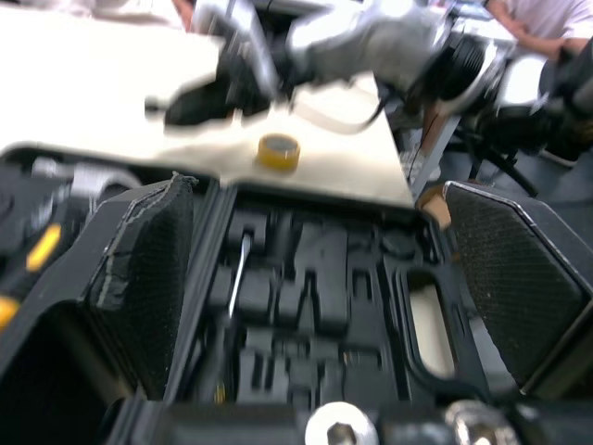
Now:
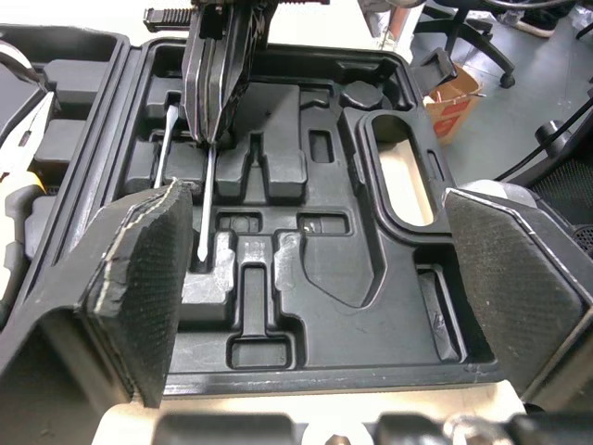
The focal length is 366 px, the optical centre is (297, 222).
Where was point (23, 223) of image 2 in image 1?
hidden
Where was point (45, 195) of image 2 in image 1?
hidden
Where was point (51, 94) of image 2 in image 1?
hidden
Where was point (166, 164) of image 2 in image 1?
[239, 290]
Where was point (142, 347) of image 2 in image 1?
on the gripper
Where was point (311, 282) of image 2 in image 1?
hidden
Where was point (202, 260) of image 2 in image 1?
[263, 381]
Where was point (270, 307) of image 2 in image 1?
hidden
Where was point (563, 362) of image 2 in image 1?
on the gripper
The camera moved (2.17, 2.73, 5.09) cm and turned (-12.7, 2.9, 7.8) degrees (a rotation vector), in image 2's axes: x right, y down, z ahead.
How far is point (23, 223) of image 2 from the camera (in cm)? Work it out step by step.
In image 1: hidden, so can't triangulate
Depth by eye ≈ 16.1 cm
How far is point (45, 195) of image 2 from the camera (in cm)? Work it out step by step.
In image 1: hidden, so can't triangulate
Depth by eye ≈ 17.6 cm
